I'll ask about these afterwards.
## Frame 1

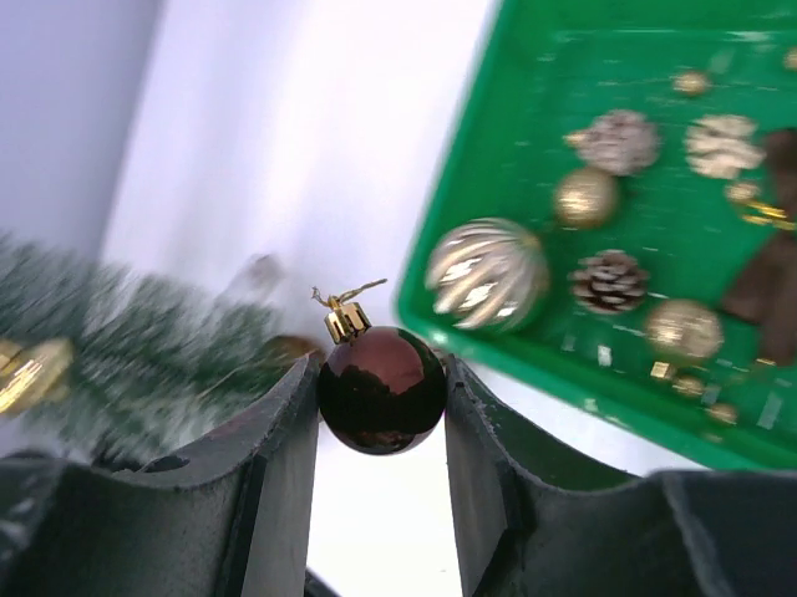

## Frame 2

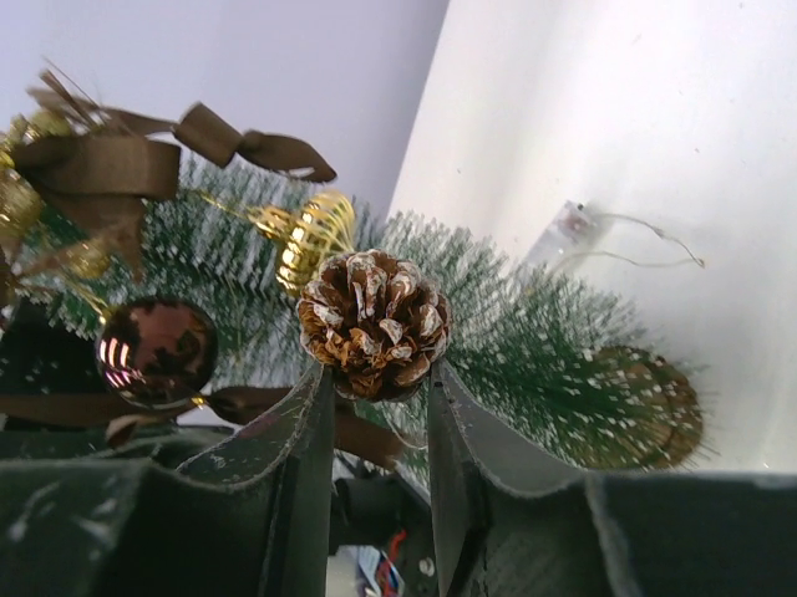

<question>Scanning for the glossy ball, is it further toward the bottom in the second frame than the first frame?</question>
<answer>Yes.</answer>
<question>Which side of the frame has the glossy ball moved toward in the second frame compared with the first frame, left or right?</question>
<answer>Left.</answer>
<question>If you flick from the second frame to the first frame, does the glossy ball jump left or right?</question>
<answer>Right.</answer>
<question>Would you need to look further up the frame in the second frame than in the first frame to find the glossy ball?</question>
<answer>No.</answer>
